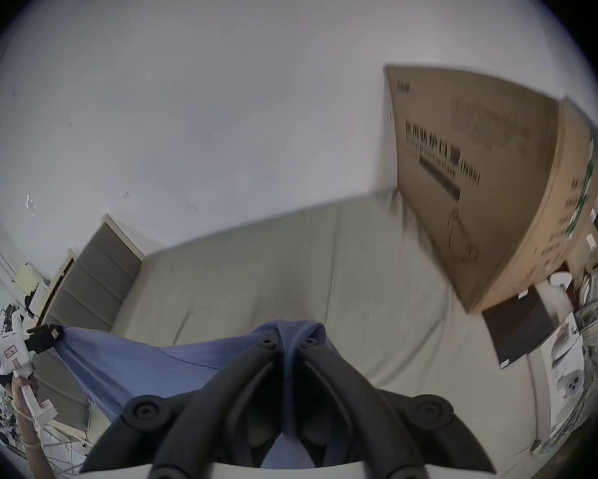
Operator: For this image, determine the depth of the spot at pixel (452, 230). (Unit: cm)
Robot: About 43.4 cm.
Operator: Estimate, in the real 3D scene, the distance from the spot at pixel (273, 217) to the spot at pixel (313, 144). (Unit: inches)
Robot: About 14.3 in.
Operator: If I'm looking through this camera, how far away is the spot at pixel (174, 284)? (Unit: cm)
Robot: About 74.7 cm.
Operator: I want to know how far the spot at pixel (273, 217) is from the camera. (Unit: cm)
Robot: About 88.7 cm.
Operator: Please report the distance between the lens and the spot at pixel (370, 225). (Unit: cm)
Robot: About 68.4 cm.
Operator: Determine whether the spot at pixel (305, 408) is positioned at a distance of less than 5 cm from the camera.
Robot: No.
